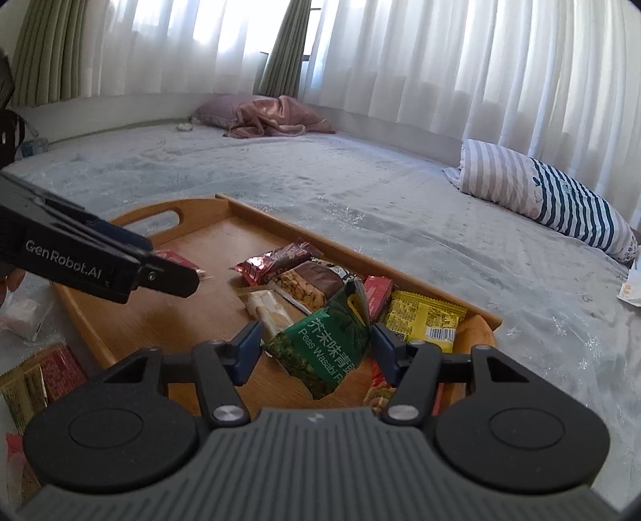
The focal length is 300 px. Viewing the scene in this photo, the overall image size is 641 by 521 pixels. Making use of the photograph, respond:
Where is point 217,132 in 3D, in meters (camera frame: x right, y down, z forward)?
(-0.384, -0.478, 1.034)

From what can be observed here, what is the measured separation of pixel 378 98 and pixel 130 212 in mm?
1502

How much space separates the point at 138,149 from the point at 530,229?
3.745 ft

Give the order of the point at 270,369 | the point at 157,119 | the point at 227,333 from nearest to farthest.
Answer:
the point at 270,369 < the point at 227,333 < the point at 157,119

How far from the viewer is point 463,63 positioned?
3.748ft

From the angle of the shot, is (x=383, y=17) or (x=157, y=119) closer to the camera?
(x=157, y=119)

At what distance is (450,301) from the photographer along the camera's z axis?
272 mm

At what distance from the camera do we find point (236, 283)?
265mm

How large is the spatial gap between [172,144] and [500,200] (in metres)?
1.07

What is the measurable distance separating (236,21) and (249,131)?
71.6 cm

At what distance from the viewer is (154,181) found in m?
0.42

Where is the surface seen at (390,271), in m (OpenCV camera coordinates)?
(0.074, 0.014, 0.299)

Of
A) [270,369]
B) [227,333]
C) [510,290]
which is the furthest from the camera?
[510,290]

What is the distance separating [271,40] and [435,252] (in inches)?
63.10

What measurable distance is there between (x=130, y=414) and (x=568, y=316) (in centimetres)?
47.7

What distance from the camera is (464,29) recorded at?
1.05 metres

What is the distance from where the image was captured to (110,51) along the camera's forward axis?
0.68m

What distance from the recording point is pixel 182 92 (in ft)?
3.60

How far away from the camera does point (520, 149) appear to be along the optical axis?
115.7cm

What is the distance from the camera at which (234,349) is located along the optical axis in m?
0.10

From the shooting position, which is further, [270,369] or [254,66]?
[254,66]

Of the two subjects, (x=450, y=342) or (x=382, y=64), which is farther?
(x=382, y=64)

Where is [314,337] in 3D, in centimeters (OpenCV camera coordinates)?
(-0.1, 3.8, 13.8)
